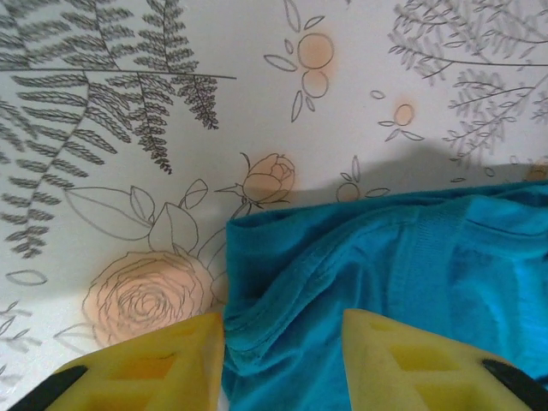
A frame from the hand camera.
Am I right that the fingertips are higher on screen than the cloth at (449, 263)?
No.
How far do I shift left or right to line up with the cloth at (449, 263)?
66 mm right.
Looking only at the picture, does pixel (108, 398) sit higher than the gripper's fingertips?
No.
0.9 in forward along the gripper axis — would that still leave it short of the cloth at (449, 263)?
Yes.
